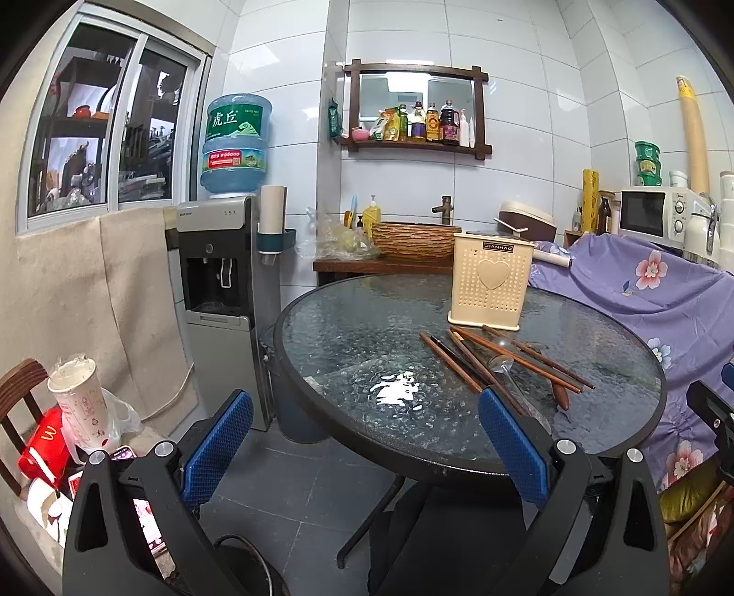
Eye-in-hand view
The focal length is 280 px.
I'm trying to figure out if the spot at pixel 527,492 or the spot at pixel 337,273 is closer to the camera. Which?
The spot at pixel 527,492 is closer to the camera.
Give me the range from the camera to the spot at pixel 191,312.
929 mm.
Find the distance between the spot at pixel 278,284 and the spot at pixel 486,145.
That's roughly 1223 mm.
What distance separates the spot at pixel 278,284 from the camera?
About 1150 mm from the camera.
Need the closer of the spot at pixel 396,241 and the spot at pixel 478,215 to the camera.
The spot at pixel 396,241 is nearer.
What's the distance from my viewpoint to the spot at pixel 486,145?
Its depth is about 1159 mm.
